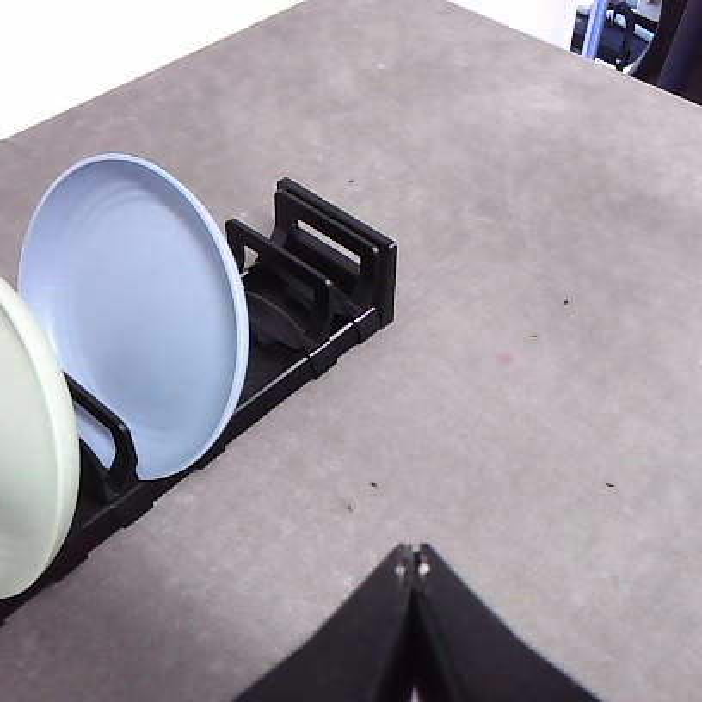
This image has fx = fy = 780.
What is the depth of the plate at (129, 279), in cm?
49.3
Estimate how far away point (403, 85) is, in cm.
85.7
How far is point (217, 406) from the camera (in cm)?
47.5
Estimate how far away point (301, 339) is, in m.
0.582
